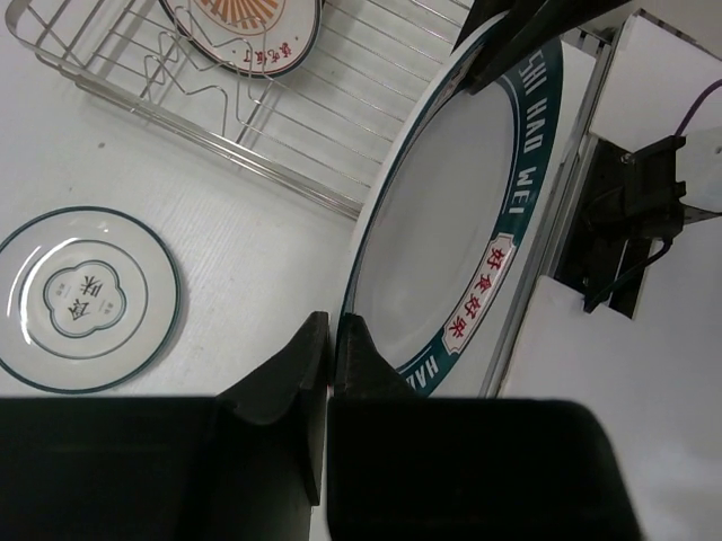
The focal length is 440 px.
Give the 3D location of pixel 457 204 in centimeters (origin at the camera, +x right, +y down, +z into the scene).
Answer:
(5.3, -3.6, 22.6)

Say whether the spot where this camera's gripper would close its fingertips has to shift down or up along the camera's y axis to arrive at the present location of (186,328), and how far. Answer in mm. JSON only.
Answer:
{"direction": "down", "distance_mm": 38}

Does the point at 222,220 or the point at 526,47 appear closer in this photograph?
the point at 526,47

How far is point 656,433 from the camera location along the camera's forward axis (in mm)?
512

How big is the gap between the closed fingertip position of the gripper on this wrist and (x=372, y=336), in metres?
0.057

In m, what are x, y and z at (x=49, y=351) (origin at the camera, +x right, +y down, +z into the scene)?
(-0.291, 0.073, 0.421)

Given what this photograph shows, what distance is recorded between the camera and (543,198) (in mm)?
537

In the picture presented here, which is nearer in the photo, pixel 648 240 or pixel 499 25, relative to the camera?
pixel 499 25

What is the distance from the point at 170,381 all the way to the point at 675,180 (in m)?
0.515

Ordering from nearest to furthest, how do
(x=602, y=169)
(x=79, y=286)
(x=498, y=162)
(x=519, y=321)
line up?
(x=498, y=162) < (x=79, y=286) < (x=519, y=321) < (x=602, y=169)

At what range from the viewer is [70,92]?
0.462 m

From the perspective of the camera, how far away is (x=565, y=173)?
0.547m

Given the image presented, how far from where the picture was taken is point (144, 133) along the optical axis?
1.538ft

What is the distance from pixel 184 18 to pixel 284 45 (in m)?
0.114

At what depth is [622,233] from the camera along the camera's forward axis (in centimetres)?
50.2

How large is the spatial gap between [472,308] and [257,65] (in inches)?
14.46

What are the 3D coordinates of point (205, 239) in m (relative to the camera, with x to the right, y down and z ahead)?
(-0.154, -0.037, 0.463)

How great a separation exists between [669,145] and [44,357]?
62.7cm

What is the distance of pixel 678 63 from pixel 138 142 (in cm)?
70.1

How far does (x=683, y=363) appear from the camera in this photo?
53.2 cm

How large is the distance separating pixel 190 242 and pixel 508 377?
37.4 centimetres

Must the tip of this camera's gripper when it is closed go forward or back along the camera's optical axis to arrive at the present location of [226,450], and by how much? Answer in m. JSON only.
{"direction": "back", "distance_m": 0.109}

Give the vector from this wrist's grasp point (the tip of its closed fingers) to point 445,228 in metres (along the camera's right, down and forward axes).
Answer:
(0.053, -0.041, 0.077)

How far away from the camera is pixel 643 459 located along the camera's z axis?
504 mm

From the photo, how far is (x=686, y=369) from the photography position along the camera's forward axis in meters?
0.532

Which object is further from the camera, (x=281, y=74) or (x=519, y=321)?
(x=519, y=321)

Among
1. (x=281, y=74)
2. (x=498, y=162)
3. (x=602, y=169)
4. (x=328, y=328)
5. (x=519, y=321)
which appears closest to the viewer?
(x=328, y=328)
